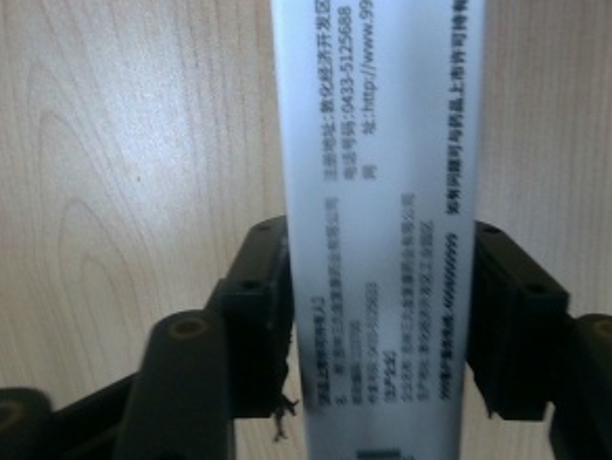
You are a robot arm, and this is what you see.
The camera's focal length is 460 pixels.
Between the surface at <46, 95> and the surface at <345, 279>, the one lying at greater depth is the surface at <46, 95>.
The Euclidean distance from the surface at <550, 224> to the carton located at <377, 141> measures 0.128 meters.
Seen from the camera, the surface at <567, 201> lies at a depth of 0.164 meters.
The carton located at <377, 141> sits 0.068 meters from the camera.
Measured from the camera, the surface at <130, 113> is 0.154 meters away.
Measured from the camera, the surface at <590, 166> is 0.159 meters away.
